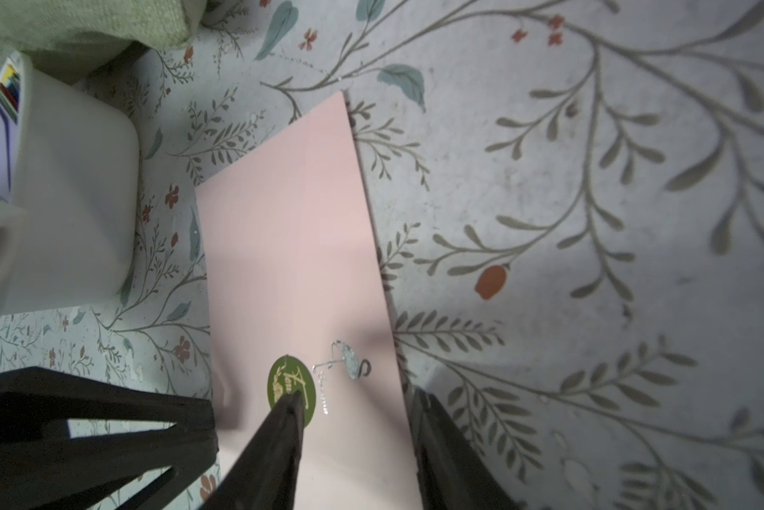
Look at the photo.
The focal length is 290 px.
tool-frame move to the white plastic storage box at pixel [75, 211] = Left by 0.175 m; up by 0.029 m; forward by 0.103 m
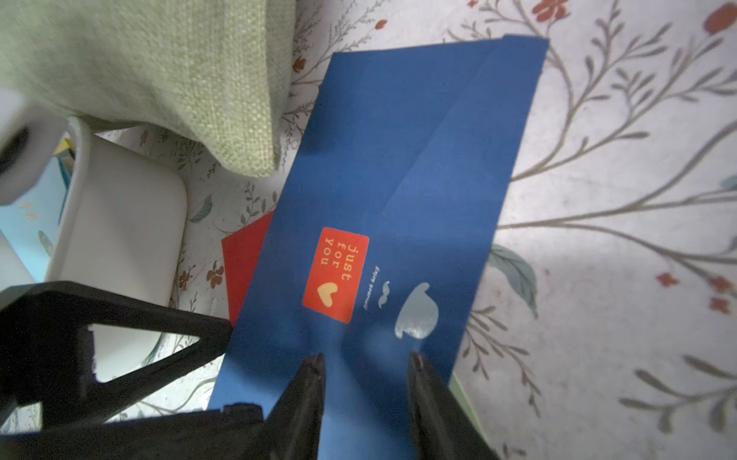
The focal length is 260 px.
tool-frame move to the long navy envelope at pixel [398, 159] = Right by 0.015 m; up by 0.060 m; forward by 0.059 m
